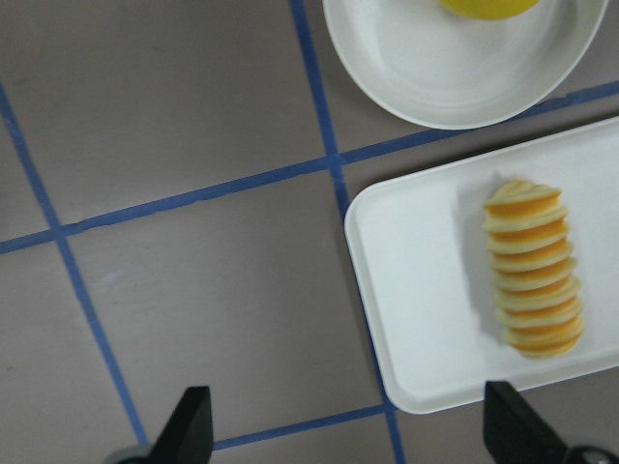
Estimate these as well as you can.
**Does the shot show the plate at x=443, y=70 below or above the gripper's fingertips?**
above

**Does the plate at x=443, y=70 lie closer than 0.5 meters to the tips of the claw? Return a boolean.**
true

